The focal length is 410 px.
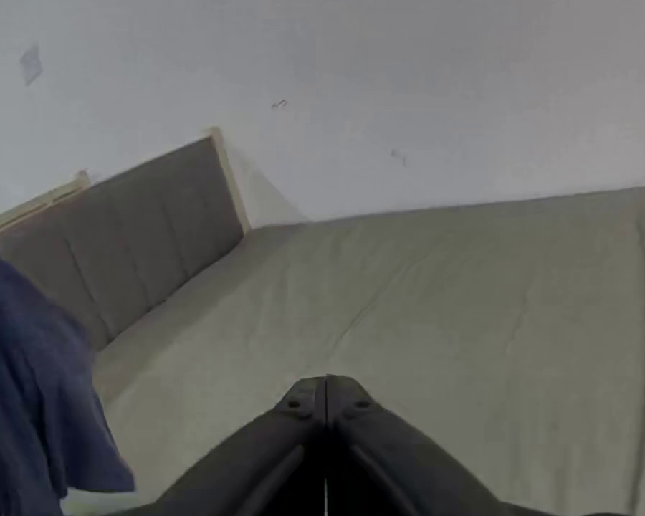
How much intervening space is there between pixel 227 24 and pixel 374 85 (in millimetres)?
532

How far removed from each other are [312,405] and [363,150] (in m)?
1.140

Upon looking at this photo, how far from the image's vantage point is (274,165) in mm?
1328

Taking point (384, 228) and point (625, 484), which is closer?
point (625, 484)

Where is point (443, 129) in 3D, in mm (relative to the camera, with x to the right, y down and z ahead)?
(333, -348, 1046)

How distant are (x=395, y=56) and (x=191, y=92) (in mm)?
744

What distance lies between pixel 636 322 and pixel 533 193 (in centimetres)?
60.9

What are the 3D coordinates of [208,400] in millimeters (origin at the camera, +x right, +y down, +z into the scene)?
(-188, 242, 642)

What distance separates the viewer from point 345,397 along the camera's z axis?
0.100m

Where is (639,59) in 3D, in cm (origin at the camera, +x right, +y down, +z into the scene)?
(80.1, -47.1, 73.0)

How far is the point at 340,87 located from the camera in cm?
110.5

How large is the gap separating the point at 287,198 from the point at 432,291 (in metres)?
0.743

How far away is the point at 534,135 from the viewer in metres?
0.947

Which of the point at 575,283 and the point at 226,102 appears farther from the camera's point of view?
the point at 226,102

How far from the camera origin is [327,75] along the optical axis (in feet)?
3.615

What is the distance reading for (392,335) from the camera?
0.675 meters

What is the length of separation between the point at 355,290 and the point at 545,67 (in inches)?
28.86

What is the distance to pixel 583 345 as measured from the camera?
503mm

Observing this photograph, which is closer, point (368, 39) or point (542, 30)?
point (542, 30)

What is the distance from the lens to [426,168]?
1.122 meters

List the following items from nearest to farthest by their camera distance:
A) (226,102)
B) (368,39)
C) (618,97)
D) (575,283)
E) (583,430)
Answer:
1. (583,430)
2. (575,283)
3. (618,97)
4. (368,39)
5. (226,102)

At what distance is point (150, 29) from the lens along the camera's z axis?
1.254 meters

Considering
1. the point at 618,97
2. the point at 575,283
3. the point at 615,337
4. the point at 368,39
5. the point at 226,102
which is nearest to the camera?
the point at 615,337
